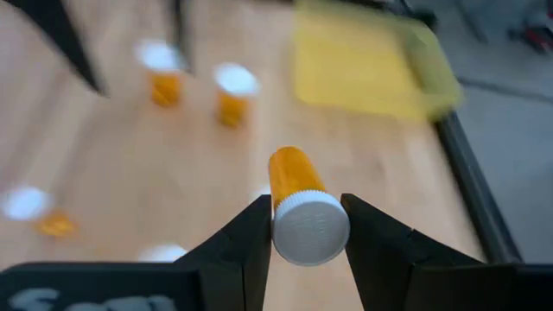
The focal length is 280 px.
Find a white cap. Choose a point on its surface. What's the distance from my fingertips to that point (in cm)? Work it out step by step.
Where the fingertips would meet: at (304, 204), depth ≈ 10.9 cm
White cap: at (312, 220), depth ≈ 9.3 cm
Forward = object depth − fingertip depth = 9.3 − 10.9 = -1.6 cm
Right of the fingertips ≈ 0.1 cm
Down from the fingertips ≈ 0.2 cm
Total distance = √(forward² + right² + down²) = √((-1.6)² + 0.1² + 0.2²) = 1.6 cm
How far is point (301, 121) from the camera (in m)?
0.404
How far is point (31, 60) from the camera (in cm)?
35.5
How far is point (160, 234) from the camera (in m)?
0.281
